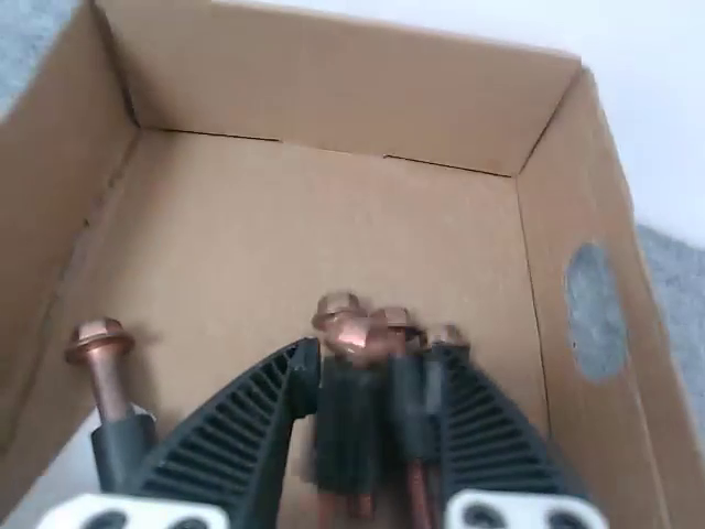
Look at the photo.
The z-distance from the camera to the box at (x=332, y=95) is 0.216 m.
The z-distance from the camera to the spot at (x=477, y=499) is 0.076 m.
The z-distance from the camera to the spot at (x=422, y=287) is 0.209 m.
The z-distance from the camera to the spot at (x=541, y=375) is 0.197 m.
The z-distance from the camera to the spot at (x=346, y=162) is 0.237 m.
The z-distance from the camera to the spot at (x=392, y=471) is 0.161 m.
